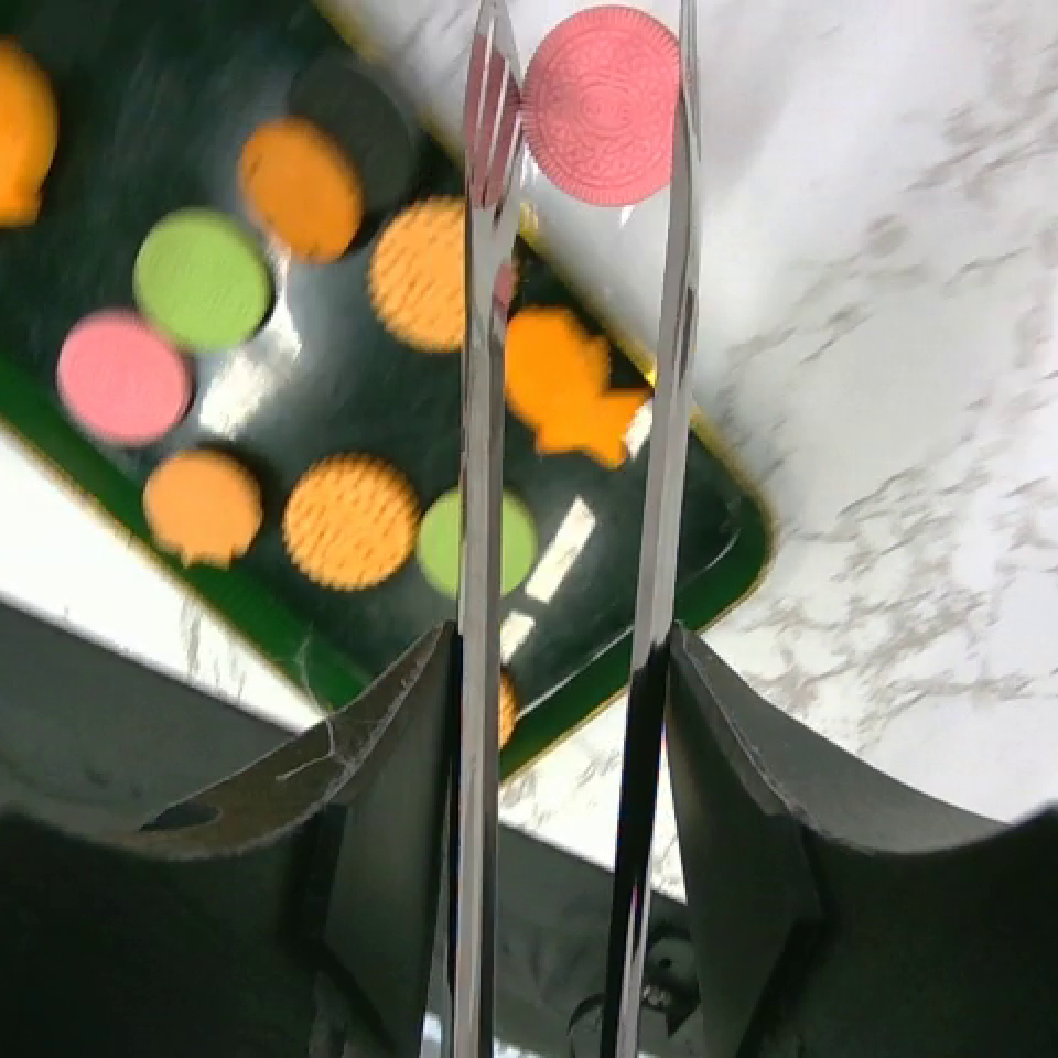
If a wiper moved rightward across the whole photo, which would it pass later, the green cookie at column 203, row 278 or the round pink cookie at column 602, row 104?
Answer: the round pink cookie
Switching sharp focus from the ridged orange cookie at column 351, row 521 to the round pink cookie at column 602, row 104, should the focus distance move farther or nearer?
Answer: nearer
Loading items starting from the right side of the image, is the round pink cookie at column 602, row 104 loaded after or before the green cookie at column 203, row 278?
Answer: before
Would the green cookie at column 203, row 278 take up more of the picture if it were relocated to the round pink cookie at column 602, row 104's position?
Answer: yes
